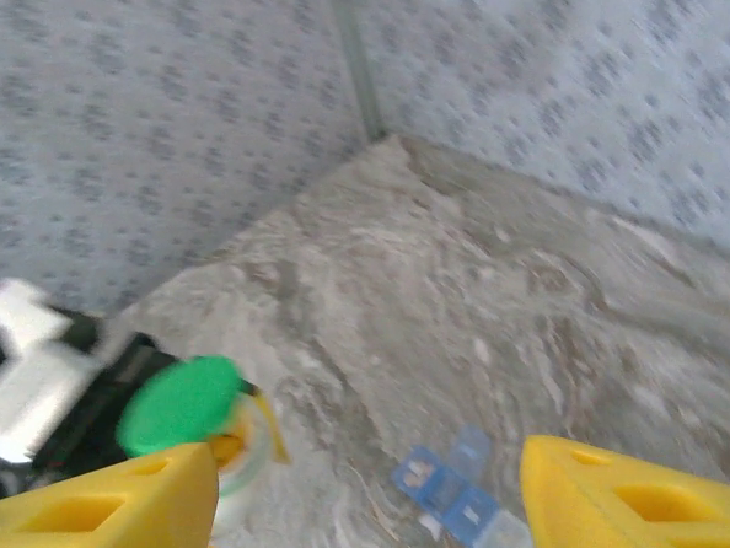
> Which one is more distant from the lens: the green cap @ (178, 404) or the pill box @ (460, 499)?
the pill box
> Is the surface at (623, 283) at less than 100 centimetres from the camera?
yes
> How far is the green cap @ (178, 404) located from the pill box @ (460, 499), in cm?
about 30.4 centimetres
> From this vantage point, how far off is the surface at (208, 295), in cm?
about 67.7 centimetres
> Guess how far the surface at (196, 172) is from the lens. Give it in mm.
about 749 millimetres
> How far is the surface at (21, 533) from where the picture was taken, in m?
about 0.061 metres
